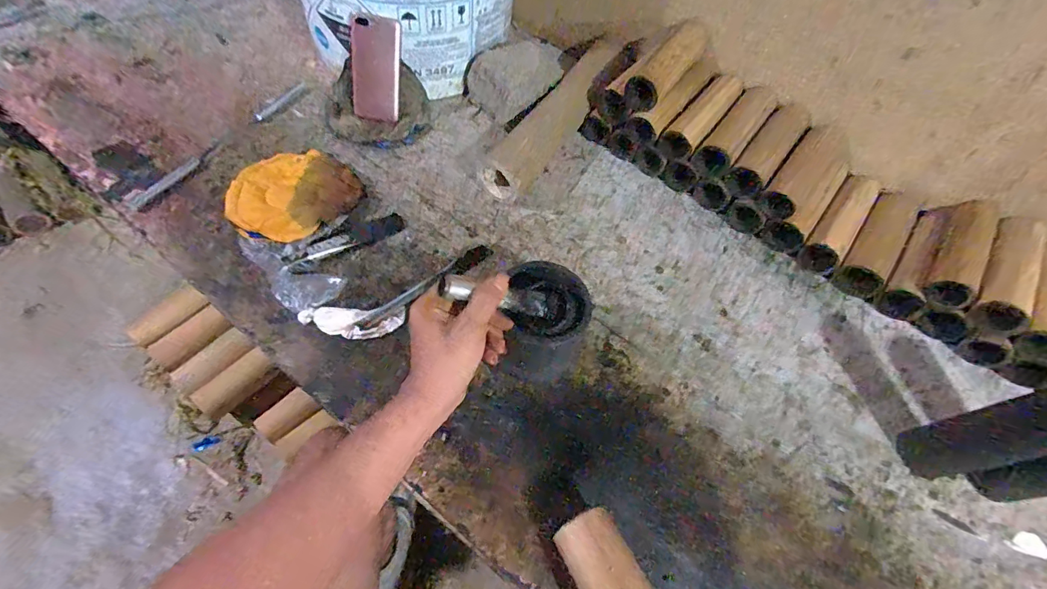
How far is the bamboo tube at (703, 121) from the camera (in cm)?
68.4
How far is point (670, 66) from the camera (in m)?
0.64
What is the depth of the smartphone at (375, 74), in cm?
67.9
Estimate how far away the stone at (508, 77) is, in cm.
72.4
